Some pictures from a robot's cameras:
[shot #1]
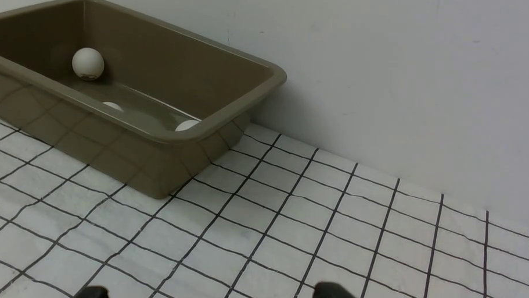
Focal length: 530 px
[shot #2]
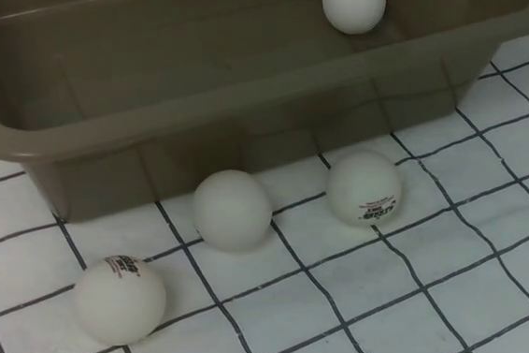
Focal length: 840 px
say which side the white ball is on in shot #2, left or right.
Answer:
Left.
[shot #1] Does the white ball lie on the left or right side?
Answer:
Left.
